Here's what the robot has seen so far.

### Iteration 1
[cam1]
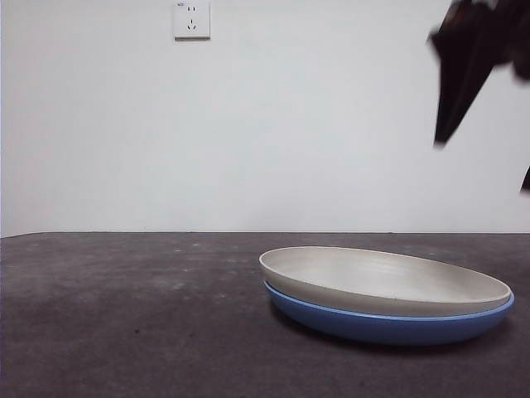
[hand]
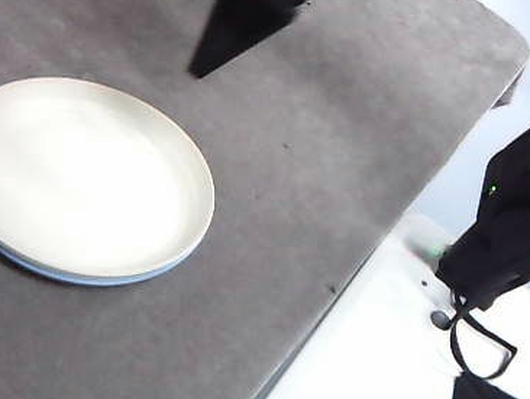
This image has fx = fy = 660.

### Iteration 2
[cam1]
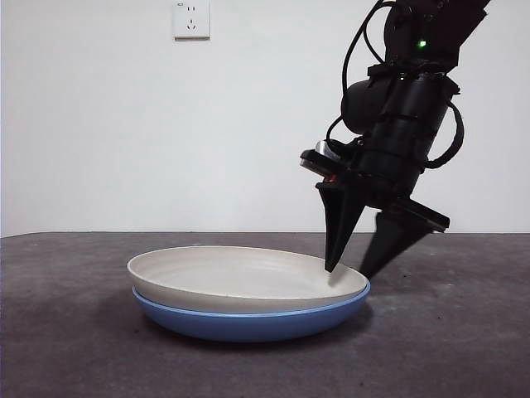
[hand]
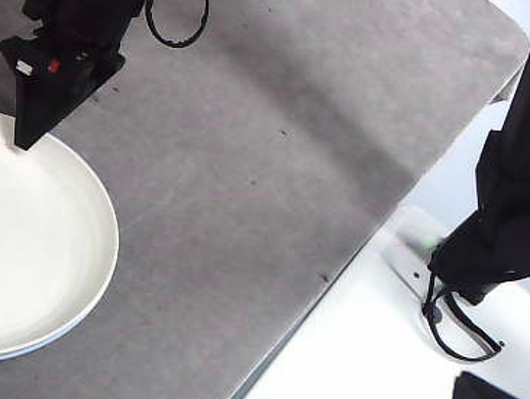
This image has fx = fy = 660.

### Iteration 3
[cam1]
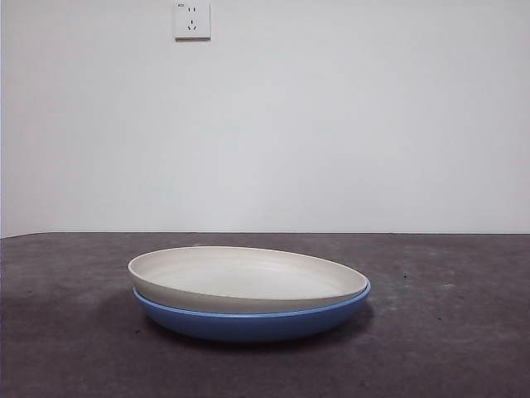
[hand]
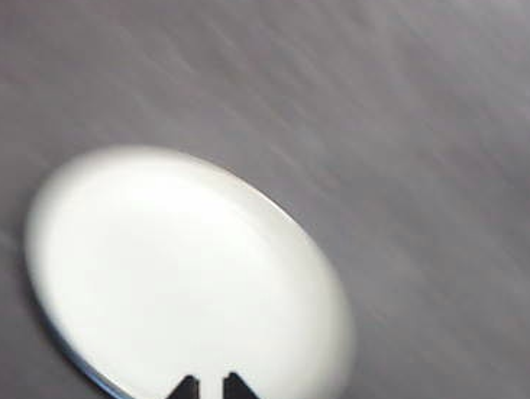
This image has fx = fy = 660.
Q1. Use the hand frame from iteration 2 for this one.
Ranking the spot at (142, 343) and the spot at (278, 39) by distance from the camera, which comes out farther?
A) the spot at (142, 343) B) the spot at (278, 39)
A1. B

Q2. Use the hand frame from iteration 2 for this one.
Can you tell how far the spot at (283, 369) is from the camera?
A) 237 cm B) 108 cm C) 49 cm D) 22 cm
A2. C

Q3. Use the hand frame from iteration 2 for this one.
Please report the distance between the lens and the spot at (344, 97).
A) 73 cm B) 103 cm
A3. A

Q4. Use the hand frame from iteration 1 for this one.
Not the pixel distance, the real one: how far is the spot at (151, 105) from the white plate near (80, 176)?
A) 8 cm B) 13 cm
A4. B

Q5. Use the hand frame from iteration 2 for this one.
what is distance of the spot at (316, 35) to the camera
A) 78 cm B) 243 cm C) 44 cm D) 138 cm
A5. A

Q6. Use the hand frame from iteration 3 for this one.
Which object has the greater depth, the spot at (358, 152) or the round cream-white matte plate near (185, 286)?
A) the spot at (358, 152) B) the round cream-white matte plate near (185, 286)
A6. A

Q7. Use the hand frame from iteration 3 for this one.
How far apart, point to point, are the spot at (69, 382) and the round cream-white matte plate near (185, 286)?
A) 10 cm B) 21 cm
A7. A

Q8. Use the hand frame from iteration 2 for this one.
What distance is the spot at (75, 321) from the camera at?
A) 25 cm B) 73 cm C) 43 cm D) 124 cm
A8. C

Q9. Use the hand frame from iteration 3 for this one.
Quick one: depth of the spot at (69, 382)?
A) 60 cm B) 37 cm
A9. B

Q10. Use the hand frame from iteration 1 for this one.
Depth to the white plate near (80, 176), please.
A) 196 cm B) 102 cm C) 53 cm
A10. C

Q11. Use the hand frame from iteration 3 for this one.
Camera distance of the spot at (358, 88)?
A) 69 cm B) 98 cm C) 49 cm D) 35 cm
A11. A

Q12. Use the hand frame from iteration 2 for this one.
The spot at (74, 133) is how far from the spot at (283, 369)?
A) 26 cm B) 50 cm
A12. A

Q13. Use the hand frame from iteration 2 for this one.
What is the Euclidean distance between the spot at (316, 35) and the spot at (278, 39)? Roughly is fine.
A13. 6 cm

